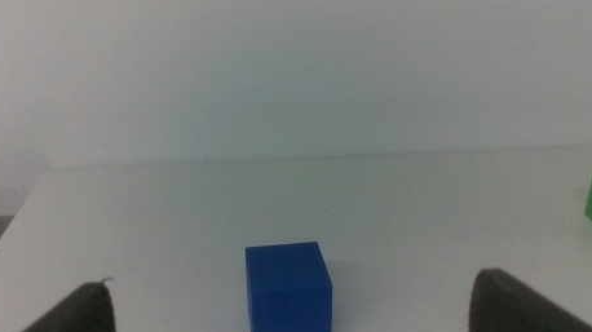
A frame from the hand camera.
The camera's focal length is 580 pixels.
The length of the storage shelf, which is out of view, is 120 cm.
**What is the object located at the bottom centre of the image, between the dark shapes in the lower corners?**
It is a blue cube.

**Please compare the spot at pixel (75, 193) and the blue cube located at (286, 296) and say which is nearer to the camera. Reply in plain English.**
The closer one is the blue cube located at (286, 296).

**I need the actual distance from the blue cube located at (286, 296) to the spot at pixel (149, 181), not the on-screen one. Reply in plain English.**
approx 29.3cm

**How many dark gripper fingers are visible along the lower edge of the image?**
Two gripper fingers.

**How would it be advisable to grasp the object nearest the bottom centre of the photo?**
Grip it by opposite side faces.

**Distance of the spot at pixel (459, 89) from the lens? Reply in plain English.**
It's roughly 62.6cm from the lens.

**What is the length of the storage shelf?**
120 cm.

